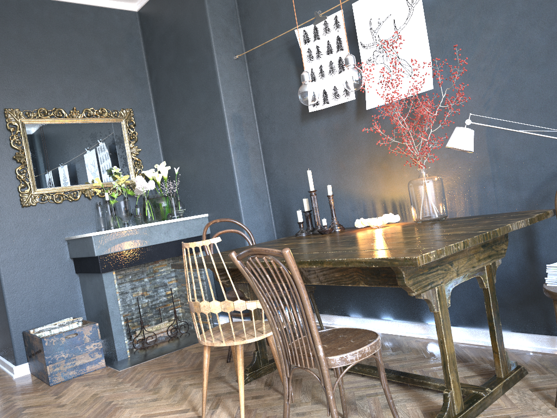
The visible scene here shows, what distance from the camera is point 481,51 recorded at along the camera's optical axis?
8.09ft

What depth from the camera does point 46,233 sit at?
151 inches

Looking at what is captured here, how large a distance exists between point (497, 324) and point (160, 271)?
3.06 meters

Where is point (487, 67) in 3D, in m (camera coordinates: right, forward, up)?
(1.06, 2.45, 0.76)

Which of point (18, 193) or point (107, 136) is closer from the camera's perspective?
point (18, 193)

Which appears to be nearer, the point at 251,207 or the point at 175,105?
the point at 251,207

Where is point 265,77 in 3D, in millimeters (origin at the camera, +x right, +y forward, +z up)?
(-104, 3747, 1085)

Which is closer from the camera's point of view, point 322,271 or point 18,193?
point 322,271

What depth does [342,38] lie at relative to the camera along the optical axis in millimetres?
3004

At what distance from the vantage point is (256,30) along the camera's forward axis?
3746 mm

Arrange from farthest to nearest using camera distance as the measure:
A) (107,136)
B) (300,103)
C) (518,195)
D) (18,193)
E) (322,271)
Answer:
(107,136), (18,193), (300,103), (518,195), (322,271)

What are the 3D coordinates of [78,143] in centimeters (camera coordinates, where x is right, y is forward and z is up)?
(-168, 404, 61)

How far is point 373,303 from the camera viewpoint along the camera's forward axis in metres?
3.25

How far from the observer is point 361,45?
2903 mm

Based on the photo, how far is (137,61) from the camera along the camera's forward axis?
4.48 meters

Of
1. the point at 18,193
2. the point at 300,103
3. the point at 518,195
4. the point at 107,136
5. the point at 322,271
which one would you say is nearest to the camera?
the point at 322,271

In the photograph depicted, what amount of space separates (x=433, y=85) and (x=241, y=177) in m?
1.63

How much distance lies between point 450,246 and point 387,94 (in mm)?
1059

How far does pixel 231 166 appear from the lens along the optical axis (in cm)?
374

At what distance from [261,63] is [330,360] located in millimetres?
2709

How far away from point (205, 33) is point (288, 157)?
1.17 m

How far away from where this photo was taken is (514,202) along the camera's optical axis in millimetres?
2449

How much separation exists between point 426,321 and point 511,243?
74cm
